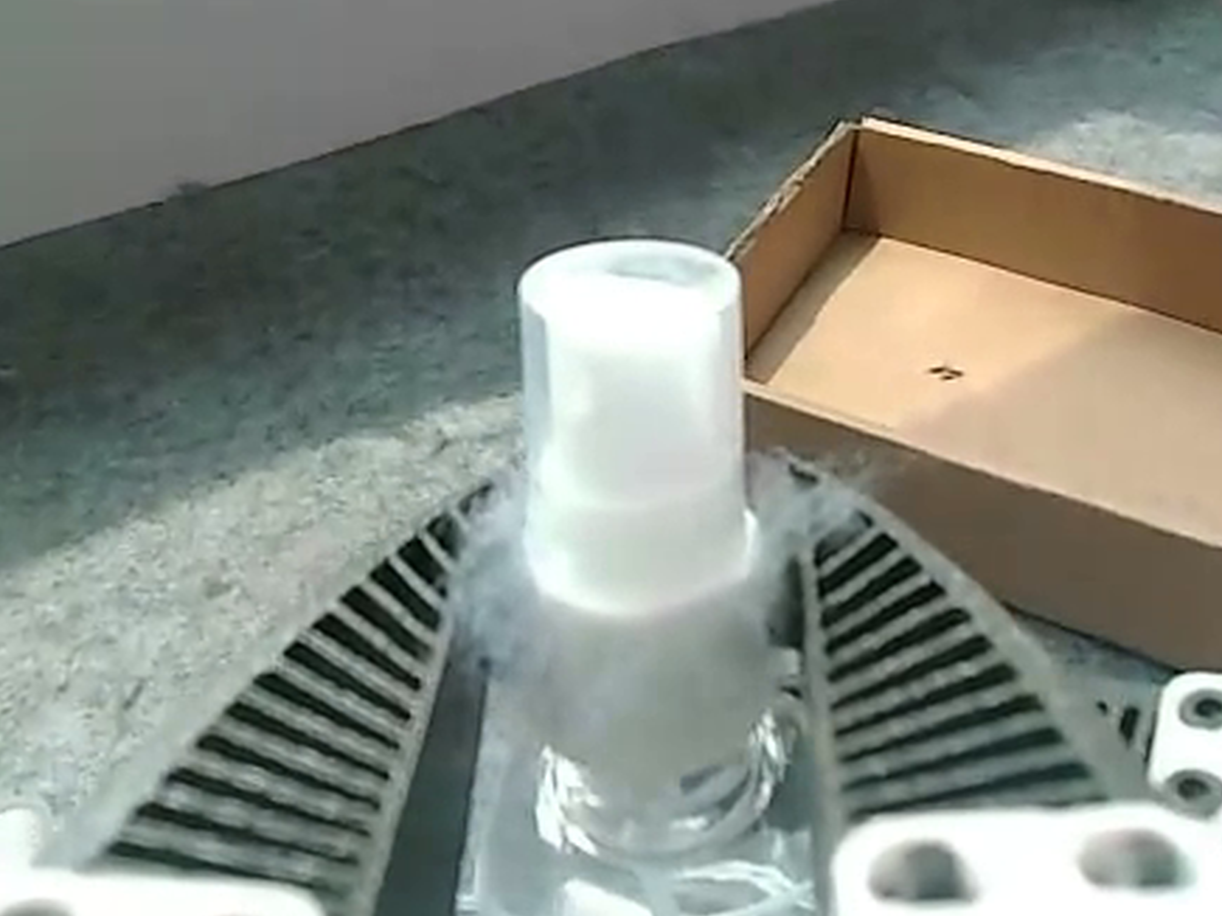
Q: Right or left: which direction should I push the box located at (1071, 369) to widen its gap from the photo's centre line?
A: right
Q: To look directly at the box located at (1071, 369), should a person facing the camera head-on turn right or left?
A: left
